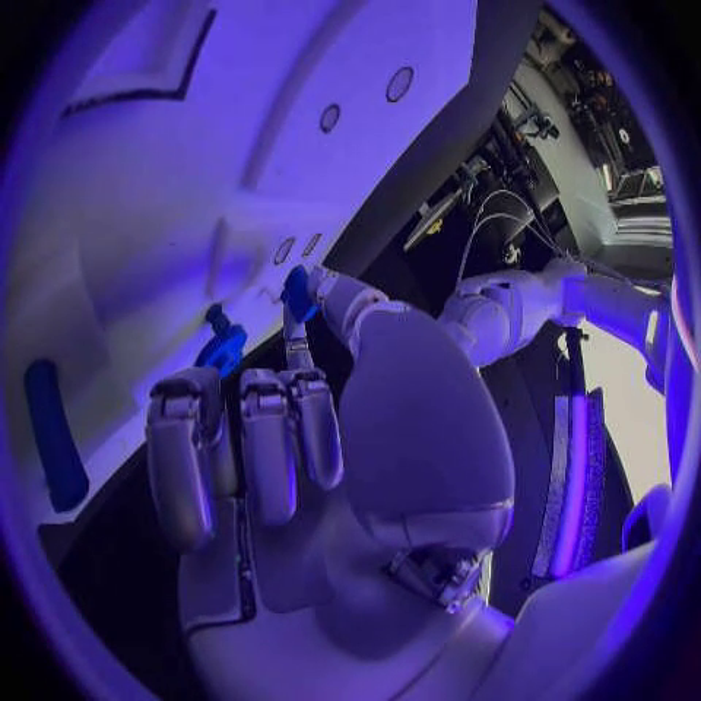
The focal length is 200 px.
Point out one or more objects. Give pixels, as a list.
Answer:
- long blue bar (57, 433)

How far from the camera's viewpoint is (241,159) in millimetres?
61

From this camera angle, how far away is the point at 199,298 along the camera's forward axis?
10.4 cm

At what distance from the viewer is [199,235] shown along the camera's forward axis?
7.1 cm

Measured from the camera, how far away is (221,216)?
75 millimetres

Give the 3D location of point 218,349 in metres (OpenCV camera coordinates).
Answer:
(-0.116, 0.000, 0.159)

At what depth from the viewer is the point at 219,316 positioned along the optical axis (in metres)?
0.13

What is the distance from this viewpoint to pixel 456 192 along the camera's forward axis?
111.5 cm

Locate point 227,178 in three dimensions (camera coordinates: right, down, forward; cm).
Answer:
(-5.0, -5.8, 6.2)

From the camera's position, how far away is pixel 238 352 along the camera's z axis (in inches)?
7.44

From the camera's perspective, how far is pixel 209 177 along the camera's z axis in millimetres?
55
